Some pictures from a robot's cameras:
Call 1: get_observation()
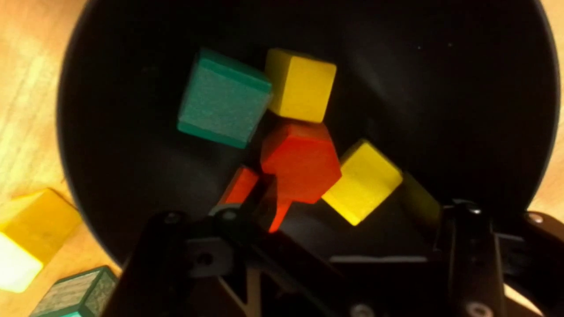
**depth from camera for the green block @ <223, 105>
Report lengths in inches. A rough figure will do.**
around 5 in

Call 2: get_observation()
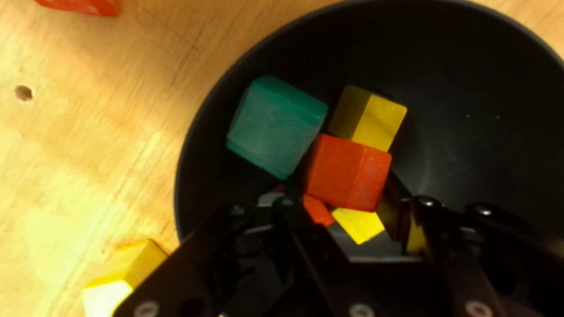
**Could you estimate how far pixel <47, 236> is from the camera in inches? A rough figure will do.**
around 8 in

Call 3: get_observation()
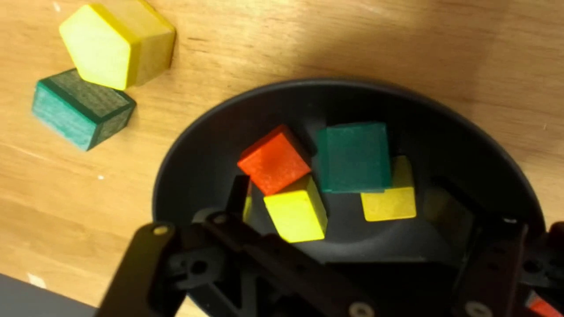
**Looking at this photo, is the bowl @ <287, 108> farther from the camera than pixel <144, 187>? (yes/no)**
no

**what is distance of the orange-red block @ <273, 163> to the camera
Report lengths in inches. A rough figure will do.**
around 7 in

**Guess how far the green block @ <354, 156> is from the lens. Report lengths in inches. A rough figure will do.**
around 6 in

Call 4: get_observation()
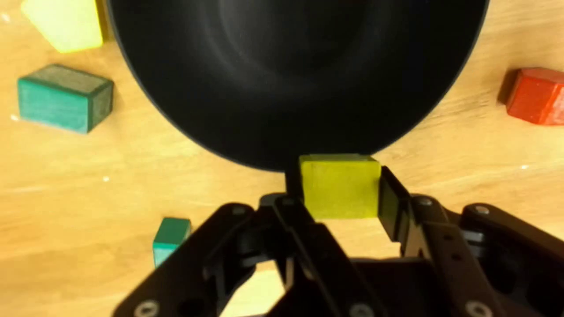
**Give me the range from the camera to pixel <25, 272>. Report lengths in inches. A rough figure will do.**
around 13 in

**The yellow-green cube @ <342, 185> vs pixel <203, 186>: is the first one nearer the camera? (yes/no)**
yes

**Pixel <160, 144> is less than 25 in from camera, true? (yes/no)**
yes

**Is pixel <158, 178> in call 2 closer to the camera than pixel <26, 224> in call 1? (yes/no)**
no

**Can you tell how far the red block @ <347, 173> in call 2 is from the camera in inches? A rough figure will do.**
around 6 in

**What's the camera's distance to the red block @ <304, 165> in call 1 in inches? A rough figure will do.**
around 6 in

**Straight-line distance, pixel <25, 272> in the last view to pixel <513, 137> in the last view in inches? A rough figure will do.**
around 18 in

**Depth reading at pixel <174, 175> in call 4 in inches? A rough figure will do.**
around 11 in

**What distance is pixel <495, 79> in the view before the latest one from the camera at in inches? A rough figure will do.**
around 6 in

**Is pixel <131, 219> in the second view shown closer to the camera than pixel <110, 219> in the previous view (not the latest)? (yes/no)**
yes

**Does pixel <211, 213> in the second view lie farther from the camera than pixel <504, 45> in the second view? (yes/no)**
yes

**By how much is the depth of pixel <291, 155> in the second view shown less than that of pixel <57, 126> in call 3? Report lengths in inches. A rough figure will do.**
2 in

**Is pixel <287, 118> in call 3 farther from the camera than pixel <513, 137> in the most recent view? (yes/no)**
no

